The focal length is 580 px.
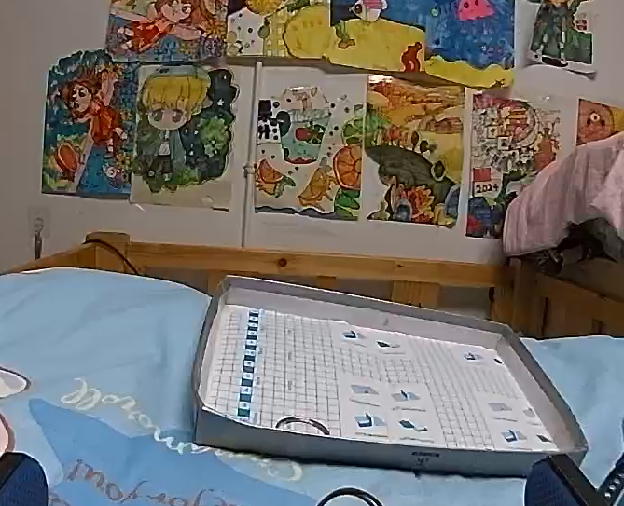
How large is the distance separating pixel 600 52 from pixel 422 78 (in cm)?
55.8

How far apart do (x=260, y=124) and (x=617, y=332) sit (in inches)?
37.60

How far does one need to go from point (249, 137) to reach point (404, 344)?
898 millimetres

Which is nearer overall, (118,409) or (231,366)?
(118,409)

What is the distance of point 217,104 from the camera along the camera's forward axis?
4.595 feet

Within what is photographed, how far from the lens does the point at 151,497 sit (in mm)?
330

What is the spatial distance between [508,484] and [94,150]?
129.0 centimetres

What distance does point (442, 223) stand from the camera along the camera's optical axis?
1466mm

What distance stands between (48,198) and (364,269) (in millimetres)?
847

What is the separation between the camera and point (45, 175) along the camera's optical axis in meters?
1.397

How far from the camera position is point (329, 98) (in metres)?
1.413

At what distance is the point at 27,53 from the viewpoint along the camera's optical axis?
1.354 meters

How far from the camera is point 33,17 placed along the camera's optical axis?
1.343m

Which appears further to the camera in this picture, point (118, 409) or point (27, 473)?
point (118, 409)

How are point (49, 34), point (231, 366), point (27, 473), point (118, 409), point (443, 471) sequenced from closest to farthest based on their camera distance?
point (27, 473), point (118, 409), point (443, 471), point (231, 366), point (49, 34)

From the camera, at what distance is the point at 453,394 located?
56.6 cm

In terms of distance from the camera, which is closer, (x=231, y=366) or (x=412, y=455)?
(x=412, y=455)

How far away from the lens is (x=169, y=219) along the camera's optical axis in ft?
4.682

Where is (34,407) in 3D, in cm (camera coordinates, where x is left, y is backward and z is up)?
(19.4, -35.7, -10.6)

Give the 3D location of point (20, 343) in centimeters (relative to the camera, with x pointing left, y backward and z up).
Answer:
(26.6, -47.3, -8.0)

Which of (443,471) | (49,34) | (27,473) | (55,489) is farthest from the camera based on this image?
(49,34)

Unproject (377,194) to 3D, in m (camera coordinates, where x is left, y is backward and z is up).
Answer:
(-0.165, -1.448, 0.149)

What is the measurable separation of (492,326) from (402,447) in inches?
11.91
